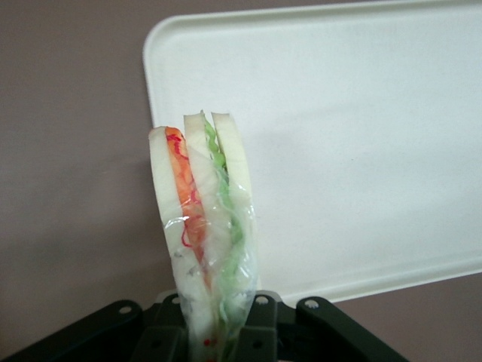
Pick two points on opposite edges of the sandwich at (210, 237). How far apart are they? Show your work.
Actual size ≈ 3.6 cm
Edges: (167, 246), (254, 229)
Apparent size = √((254 − 167)² + (246 − 229)²) = 89 px
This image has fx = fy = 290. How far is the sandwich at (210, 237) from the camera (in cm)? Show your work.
Depth = focal length × actual size / apparent size = 290 × 3.6 / 89 = 11.7 cm
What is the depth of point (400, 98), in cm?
28.1
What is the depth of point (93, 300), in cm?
25.5
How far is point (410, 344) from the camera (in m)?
0.298
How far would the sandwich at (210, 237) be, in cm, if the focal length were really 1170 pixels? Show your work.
Depth = focal length × actual size / apparent size = 1170 × 3.6 / 89 = 47.3 cm
